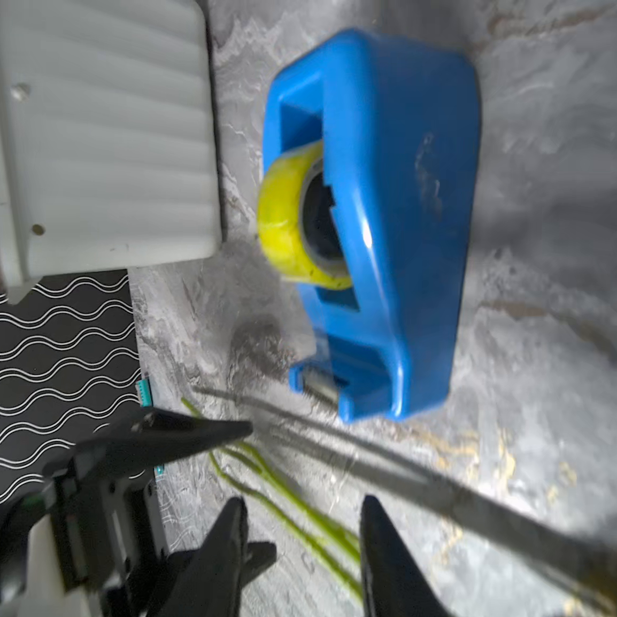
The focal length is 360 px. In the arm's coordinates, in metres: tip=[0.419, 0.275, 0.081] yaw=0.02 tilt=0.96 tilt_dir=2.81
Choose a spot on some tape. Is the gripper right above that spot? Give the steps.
Tape: pixel (290, 232)
Going straight down, the gripper lands at: (455, 437)
Gap right in the image: about -0.021 m
Gap up in the image: about 0.070 m
Image right, in the arm's axes = (cos(yaw), sin(yaw)) = (cos(0.02), sin(0.02)) = (1.000, 0.020)
Image up, in the arm's axes = (-sin(yaw), cos(yaw)) = (-0.020, 1.000)
Move = gap right * image right + gap up * image up = -0.021 * (1.000, 0.020) + 0.070 * (-0.020, 1.000) = (-0.022, 0.070) m
Goal = tip + move = (0.419, 0.275) + (-0.022, 0.070) = (0.397, 0.345) m
Length of the move = sqrt((-0.022)^2 + 0.070^2) = 0.073 m
Lined up (within 0.02 m)? 0.073 >= 0.02, so no
